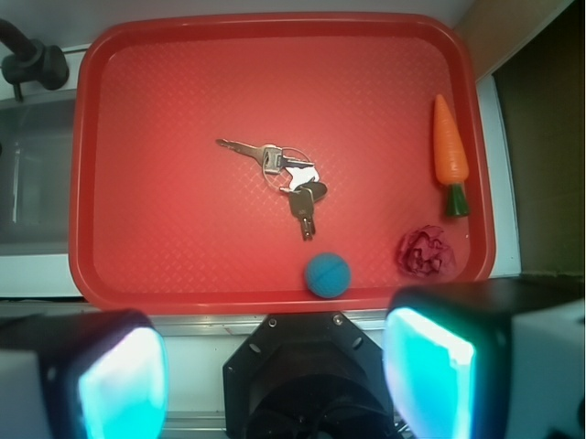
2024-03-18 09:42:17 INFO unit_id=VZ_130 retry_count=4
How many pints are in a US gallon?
8 pints

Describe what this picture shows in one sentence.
A red tray holds a bunch of keys, a blue ball, a carrot and a crumpled dark pink object, with parts of a gripper visible at the bottom edge.

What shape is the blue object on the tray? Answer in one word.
Sphere

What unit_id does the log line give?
VZ_130

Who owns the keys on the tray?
The photo can't tell me that.

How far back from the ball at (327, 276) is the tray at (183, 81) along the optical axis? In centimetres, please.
4.8 cm

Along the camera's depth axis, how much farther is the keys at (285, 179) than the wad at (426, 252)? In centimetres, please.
4.6 cm

